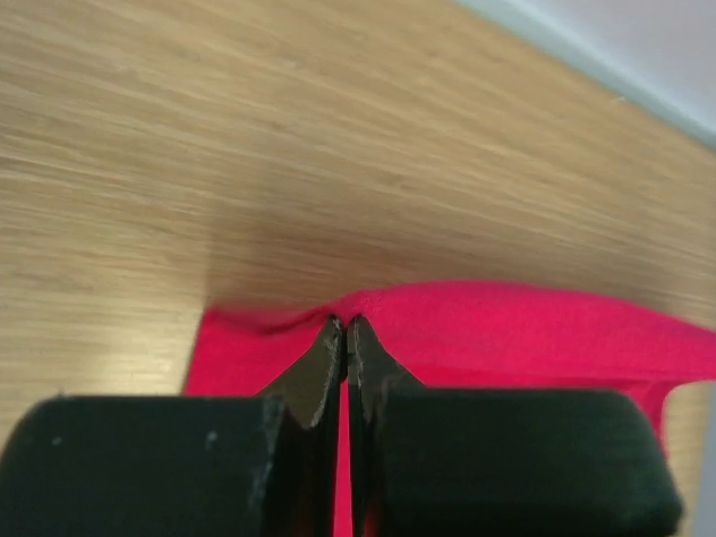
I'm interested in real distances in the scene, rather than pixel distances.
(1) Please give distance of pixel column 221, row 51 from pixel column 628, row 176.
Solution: Around 457 millimetres.
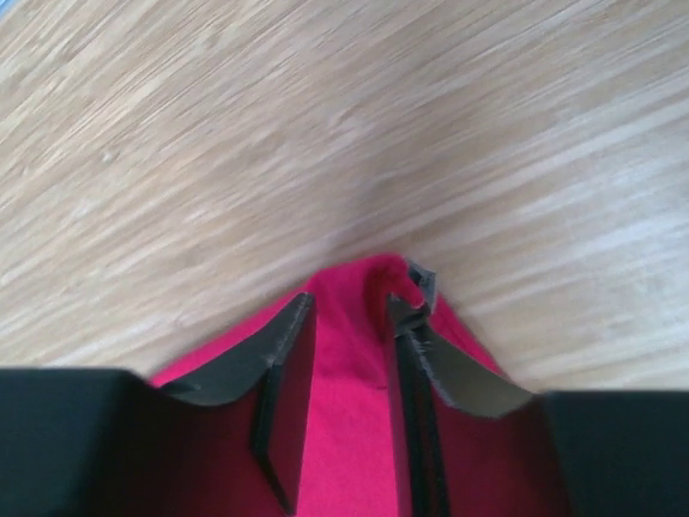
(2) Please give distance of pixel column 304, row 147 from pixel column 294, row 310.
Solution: Around 60 millimetres.
